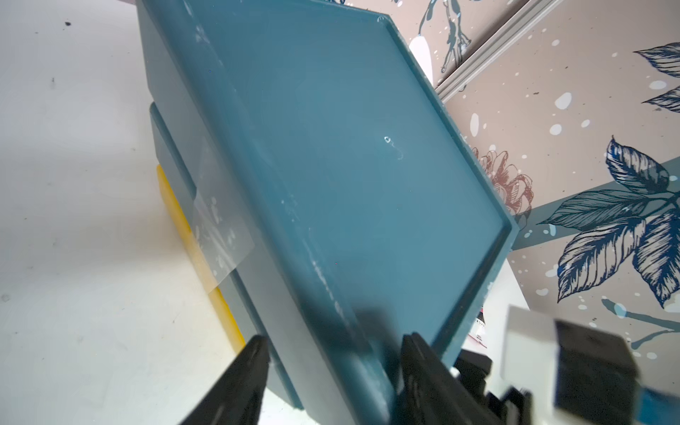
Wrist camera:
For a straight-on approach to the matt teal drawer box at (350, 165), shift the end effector 0.7 cm to the right and 4.9 cm up.
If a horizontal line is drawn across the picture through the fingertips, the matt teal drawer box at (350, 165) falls above it.
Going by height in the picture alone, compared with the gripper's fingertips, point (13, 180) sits higher.
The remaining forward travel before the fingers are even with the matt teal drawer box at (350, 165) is 6.2 cm.
